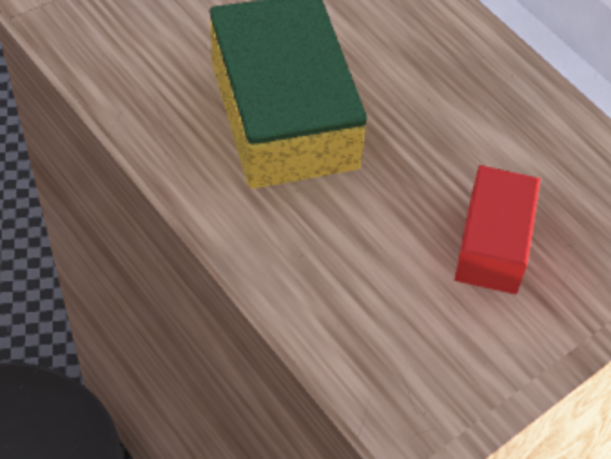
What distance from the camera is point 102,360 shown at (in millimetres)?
838

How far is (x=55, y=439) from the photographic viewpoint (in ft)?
3.064

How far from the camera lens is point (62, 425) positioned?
934 mm

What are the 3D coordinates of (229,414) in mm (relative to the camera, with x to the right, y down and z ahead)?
(-39, 98, 622)

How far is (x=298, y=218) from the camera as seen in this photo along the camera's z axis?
1.792 feet

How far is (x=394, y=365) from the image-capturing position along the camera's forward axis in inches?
19.79

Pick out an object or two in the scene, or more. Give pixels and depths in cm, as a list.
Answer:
- sponge (287, 89): 53.9 cm
- block (497, 229): 51.4 cm

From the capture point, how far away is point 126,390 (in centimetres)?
82.3

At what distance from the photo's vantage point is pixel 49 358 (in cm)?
98.4

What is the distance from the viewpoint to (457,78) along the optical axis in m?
0.602
